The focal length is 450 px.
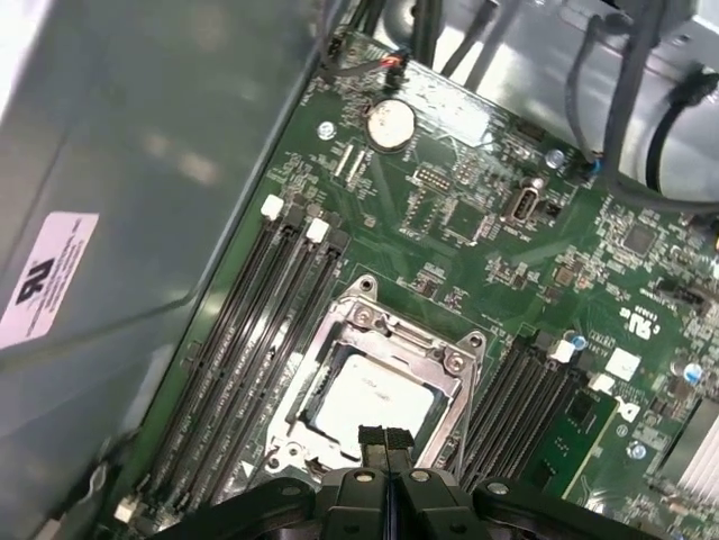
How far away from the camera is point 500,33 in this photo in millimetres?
208

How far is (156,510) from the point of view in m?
0.200

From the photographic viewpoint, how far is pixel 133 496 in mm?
198

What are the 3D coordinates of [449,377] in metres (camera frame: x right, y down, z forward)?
(0.041, 0.046, 0.200)

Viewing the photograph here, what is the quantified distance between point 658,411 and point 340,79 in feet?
0.700

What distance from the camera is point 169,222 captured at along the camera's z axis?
13.6cm

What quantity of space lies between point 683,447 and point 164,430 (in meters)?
0.245

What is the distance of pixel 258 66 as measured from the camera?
143 mm

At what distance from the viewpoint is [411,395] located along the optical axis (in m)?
0.200

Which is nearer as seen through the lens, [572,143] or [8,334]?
[8,334]

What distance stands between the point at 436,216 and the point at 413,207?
0.036 ft

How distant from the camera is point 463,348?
0.674ft

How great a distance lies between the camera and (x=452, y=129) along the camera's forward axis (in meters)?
0.198

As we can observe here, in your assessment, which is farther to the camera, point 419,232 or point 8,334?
point 419,232

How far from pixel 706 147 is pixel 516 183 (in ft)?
0.327

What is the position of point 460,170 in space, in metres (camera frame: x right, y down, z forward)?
(0.045, -0.047, 0.200)

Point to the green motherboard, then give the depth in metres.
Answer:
(472, 264), 0.203 metres

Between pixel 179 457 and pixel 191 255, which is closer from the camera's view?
pixel 191 255
